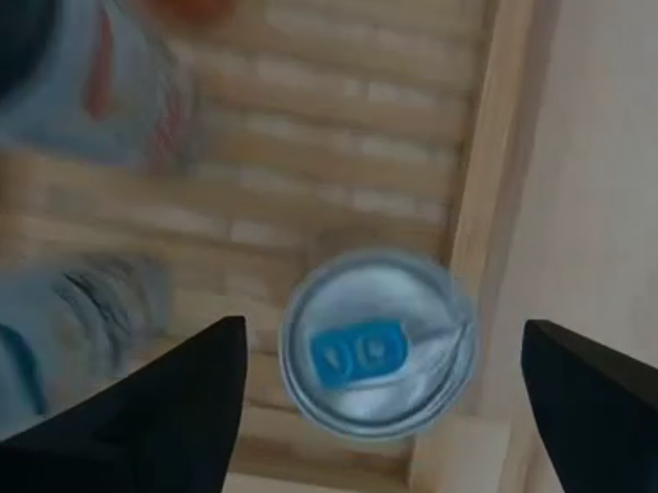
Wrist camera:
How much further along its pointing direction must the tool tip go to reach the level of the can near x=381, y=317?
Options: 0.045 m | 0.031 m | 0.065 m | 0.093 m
0.031 m

